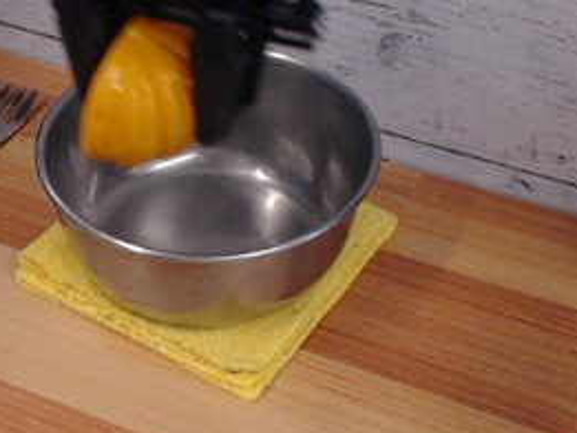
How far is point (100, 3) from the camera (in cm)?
41.5
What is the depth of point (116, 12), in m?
0.431
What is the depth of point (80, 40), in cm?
42.5
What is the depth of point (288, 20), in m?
0.395
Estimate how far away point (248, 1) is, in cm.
39.6
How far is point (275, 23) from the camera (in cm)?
39.8
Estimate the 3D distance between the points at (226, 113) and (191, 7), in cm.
3.4
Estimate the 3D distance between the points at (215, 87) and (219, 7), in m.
0.026
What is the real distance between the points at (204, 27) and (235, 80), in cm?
2.0
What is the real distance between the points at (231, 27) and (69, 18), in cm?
5.6
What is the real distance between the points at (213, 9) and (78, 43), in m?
0.051
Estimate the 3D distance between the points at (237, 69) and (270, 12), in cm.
1.9
